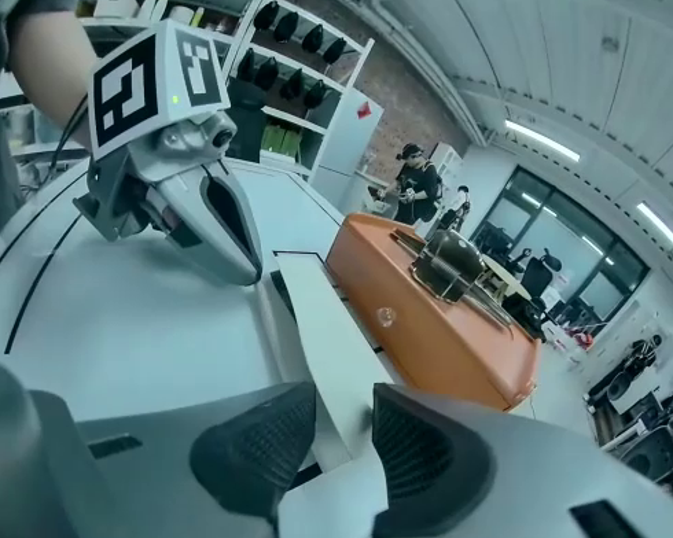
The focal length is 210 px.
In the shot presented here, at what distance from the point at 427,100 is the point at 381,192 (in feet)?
6.25

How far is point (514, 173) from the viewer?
3.35m

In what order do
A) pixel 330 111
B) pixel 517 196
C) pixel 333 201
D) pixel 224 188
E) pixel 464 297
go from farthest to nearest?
pixel 517 196 > pixel 333 201 > pixel 330 111 > pixel 464 297 > pixel 224 188

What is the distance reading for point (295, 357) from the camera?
14.5cm

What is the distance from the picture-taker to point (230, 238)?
150 mm

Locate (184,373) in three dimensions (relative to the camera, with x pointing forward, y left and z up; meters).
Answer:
(0.106, 0.097, -0.065)

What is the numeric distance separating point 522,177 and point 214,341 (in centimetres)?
542.3

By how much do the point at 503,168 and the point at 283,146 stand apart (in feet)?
14.53

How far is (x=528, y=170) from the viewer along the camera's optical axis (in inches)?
123.16

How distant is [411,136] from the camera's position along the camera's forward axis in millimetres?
3024

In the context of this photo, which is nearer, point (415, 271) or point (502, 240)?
point (415, 271)

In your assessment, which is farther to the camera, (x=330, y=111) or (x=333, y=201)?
(x=333, y=201)

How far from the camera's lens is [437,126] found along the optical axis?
3130mm

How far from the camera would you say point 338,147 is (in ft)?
6.51

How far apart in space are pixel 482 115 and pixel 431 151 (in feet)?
4.23

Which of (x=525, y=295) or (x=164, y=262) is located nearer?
(x=164, y=262)

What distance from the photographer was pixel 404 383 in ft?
0.53

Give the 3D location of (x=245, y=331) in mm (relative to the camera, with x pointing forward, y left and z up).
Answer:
(151, 72, -48)

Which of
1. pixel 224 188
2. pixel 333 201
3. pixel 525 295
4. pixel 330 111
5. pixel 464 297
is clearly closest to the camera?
pixel 224 188

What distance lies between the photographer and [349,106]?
172.1 cm

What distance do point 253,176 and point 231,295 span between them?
0.43 m

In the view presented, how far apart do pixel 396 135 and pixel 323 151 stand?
1.73 m

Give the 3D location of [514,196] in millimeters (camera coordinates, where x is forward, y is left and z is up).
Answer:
(3431, -3731, 1595)
